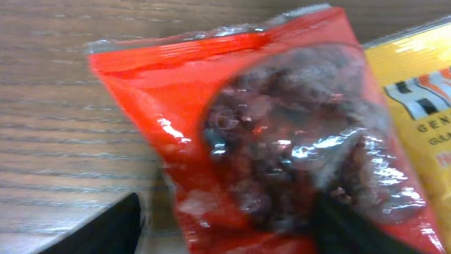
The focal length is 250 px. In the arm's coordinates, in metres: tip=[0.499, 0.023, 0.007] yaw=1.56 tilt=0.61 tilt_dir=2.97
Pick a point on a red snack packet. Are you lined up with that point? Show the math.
Red snack packet: pixel (250, 98)
Where the gripper would land, going straight down: (223, 212)
Error right in the picture ≈ 0.007 m
Error up in the picture ≈ 0.040 m
Picture right, in the arm's axes = (cos(yaw), sin(yaw)) = (cos(1.56), sin(1.56)) = (0.011, 1.000)
Picture up, in the arm's axes = (-sin(yaw), cos(yaw)) = (-1.000, 0.011)
Move = error right × picture right + error up × picture up = 0.007 × (0.011, 1.000) + 0.040 × (-1.000, 0.011) = (-0.040, 0.007) m
Goal = tip + move = (0.499, 0.023) + (-0.040, 0.007) = (0.459, 0.030) m
Distance to move = √((-0.040)² + 0.007²) = 0.041 m
Lined up (within 0.02 m)? 0.041 ≥ 0.02, so no
